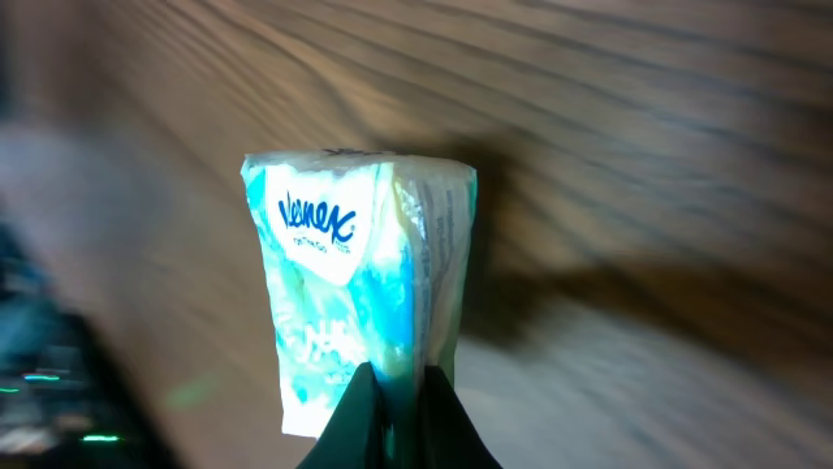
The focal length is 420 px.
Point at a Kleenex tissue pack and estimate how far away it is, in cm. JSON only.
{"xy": [362, 214], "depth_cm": 7.9}
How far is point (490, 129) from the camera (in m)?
0.106
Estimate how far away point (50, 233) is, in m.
0.460
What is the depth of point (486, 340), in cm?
12.3
